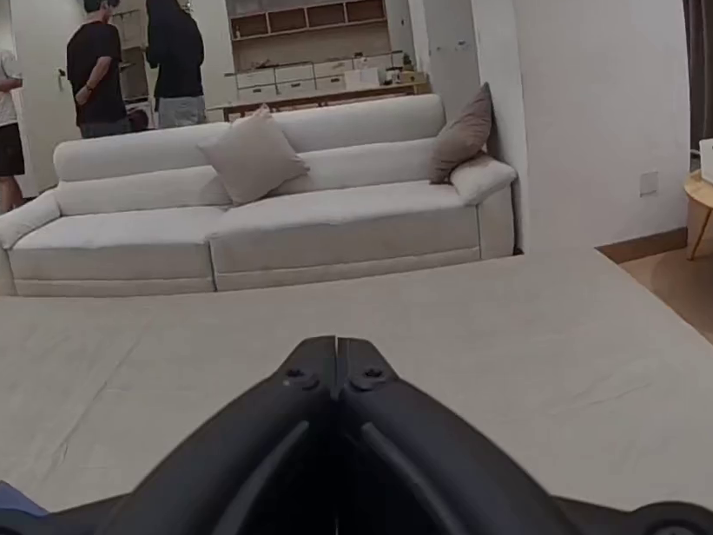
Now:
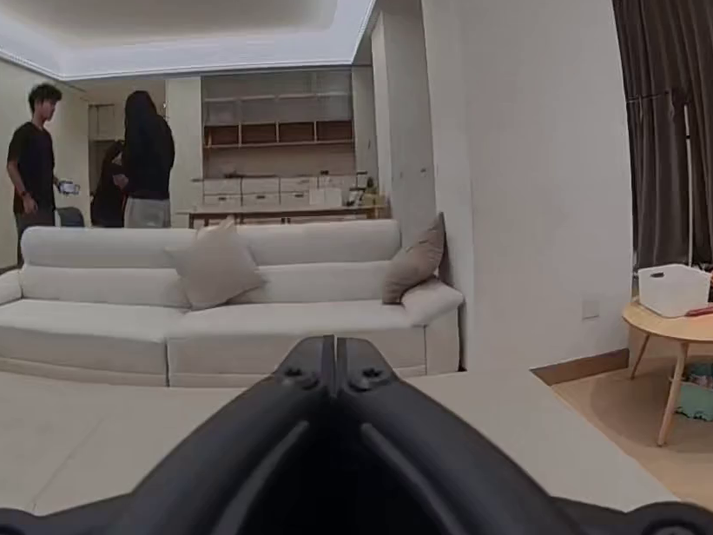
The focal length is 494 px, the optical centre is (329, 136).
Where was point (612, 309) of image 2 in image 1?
[671, 184]
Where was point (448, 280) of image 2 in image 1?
[498, 154]
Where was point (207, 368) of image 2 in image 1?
[253, 265]
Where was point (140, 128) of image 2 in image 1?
[164, 26]
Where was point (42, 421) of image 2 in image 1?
[74, 348]
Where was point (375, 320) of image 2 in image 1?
[424, 202]
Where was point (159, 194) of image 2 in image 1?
[191, 91]
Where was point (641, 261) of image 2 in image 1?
[697, 133]
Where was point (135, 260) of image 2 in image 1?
[170, 161]
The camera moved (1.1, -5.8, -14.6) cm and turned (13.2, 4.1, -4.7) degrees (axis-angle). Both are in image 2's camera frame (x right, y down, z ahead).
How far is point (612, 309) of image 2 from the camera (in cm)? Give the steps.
Same point in image 1: (671, 184)
Lens distortion: too large to triangulate
Depth by eye ≈ 197.4 cm
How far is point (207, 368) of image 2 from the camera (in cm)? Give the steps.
Same point in image 1: (253, 265)
Lens distortion: too large to triangulate
Depth by eye ≈ 202.1 cm
